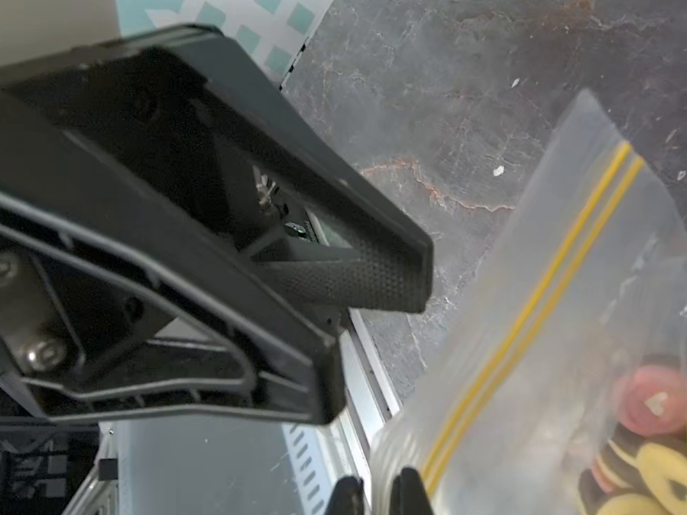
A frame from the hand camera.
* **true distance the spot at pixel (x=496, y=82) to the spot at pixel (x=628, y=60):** 3.5 inches
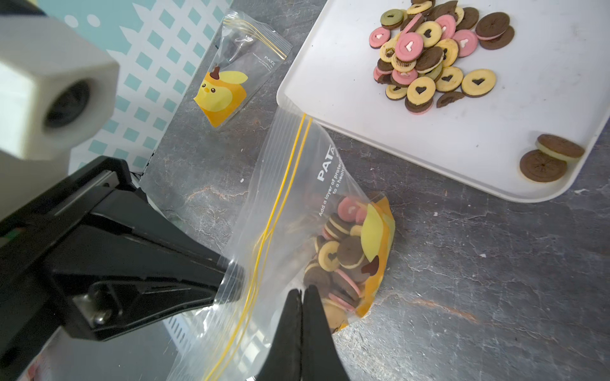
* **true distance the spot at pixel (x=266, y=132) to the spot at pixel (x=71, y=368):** 26.2 inches
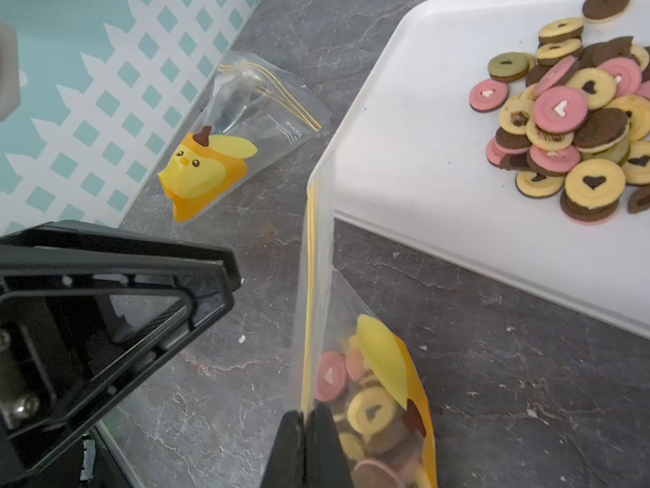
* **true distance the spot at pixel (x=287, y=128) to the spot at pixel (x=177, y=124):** 13.9 inches
